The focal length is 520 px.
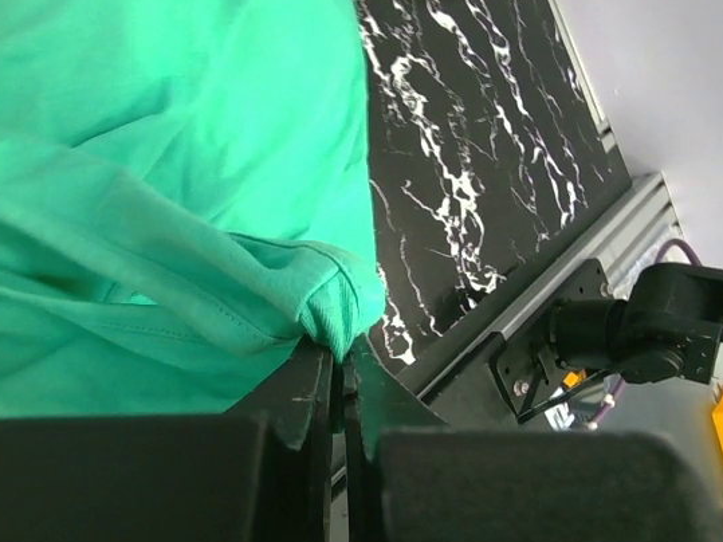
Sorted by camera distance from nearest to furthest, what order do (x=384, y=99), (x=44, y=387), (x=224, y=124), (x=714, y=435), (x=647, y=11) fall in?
1. (x=44, y=387)
2. (x=224, y=124)
3. (x=384, y=99)
4. (x=647, y=11)
5. (x=714, y=435)

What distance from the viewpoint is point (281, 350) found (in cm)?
14.6

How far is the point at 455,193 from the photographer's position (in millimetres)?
455

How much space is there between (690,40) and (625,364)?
1.339 ft

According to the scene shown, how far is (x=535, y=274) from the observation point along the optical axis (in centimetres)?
51.1

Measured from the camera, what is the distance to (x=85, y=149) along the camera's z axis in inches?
9.37

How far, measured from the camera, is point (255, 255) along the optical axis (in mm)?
141

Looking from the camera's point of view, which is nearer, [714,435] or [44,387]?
[44,387]

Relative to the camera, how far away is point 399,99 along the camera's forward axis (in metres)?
0.426

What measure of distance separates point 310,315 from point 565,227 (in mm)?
482

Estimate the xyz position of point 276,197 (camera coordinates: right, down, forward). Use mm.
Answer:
(-52, -45, 317)

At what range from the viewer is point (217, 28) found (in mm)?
262

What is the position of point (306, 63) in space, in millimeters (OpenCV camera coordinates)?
(-33, -126, 314)

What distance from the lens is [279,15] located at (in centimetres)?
29.2

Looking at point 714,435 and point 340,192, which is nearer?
point 340,192

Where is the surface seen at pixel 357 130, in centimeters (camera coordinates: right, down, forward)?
(-0.3, -9.9, 37.0)

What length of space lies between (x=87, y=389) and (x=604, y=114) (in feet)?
2.269

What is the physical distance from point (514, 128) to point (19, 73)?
419 millimetres

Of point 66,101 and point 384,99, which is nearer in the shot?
point 66,101

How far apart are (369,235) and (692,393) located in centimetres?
53.3

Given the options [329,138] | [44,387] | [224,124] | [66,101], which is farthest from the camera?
[329,138]

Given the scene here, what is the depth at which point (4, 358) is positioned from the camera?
20.9 cm

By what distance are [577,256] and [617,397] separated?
15.9 centimetres
